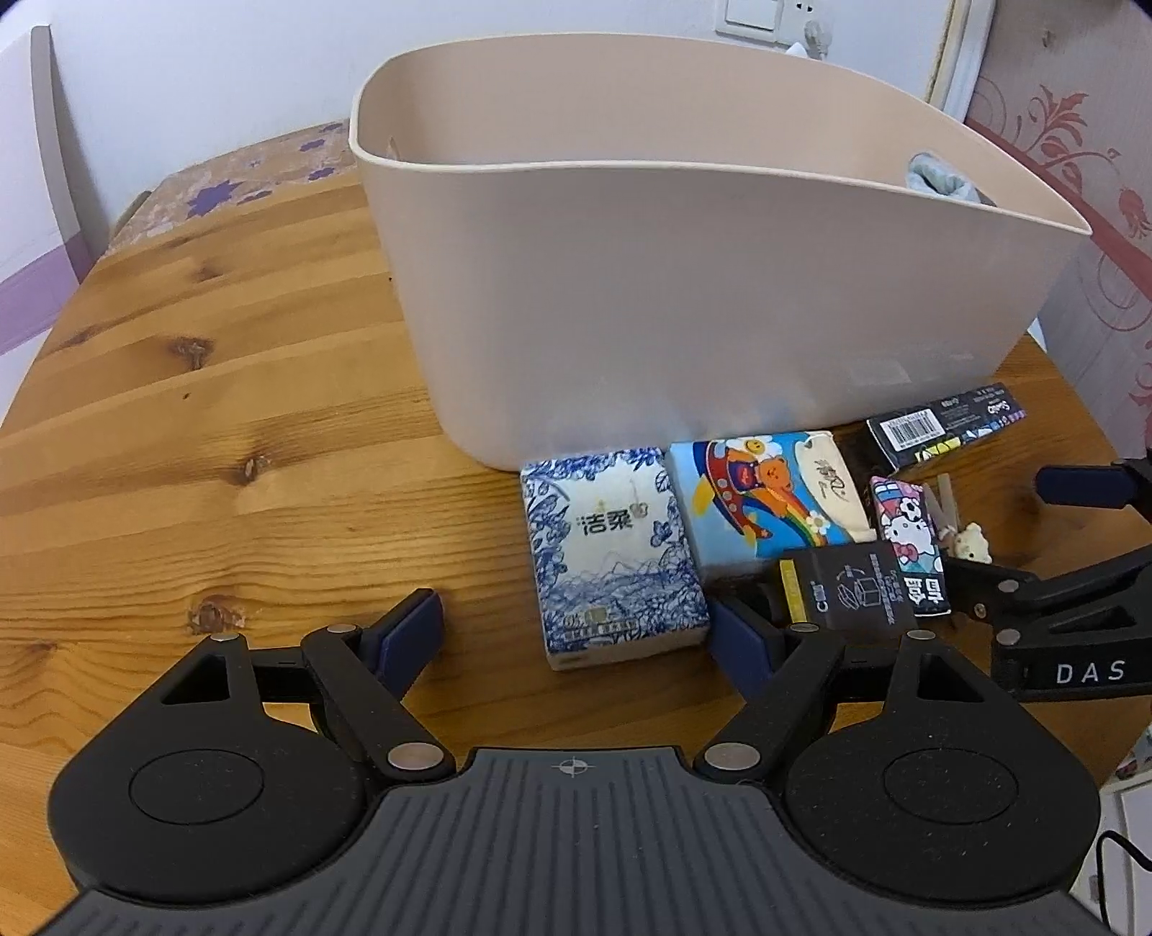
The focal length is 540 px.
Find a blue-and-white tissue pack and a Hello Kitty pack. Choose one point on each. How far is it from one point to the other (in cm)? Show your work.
Blue-and-white tissue pack: pixel (618, 583), depth ≈ 14.8 cm
Hello Kitty pack: pixel (901, 515), depth ≈ 16.0 cm
Gap in the image plane ≈ 10.2 cm
Depth gap = 16.0 - 14.8 = 1.2 cm
Distance = √(gap in the image plane² + depth gap²) = √(10.2² + 1.2²) = 10.3 cm
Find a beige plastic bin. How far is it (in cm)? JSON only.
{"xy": [633, 238], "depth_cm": 10.6}
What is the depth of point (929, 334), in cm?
15.3
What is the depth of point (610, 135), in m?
0.260
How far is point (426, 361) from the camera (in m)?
0.149
